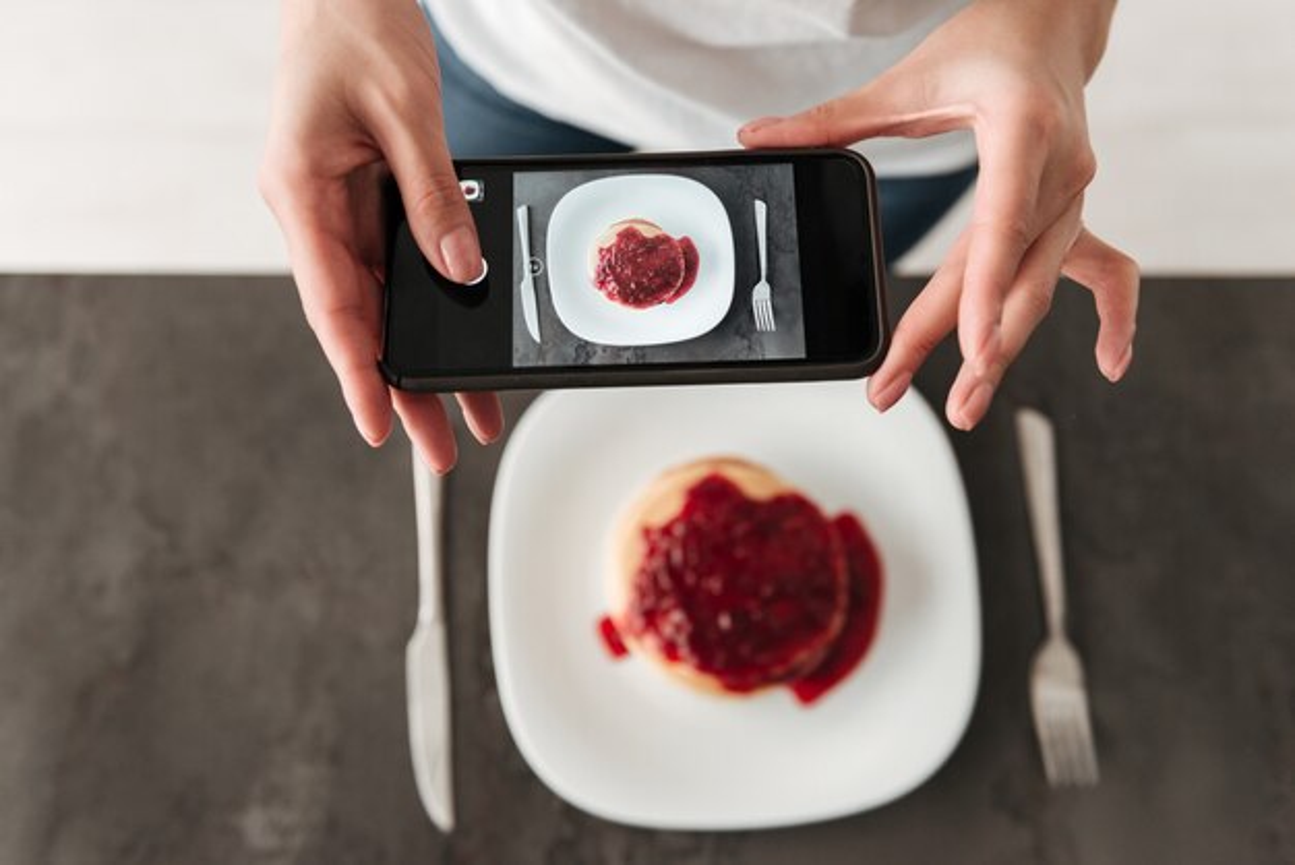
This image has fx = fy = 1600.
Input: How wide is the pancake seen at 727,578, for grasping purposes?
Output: roughly 4.0 inches
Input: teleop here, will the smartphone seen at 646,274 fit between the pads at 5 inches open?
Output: yes
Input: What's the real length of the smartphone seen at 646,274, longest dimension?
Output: roughly 6.6 inches
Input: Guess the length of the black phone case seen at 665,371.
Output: roughly 6.6 inches
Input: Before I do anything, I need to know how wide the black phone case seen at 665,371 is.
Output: roughly 3.0 inches
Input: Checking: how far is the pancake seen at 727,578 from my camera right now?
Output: roughly 25.8 inches
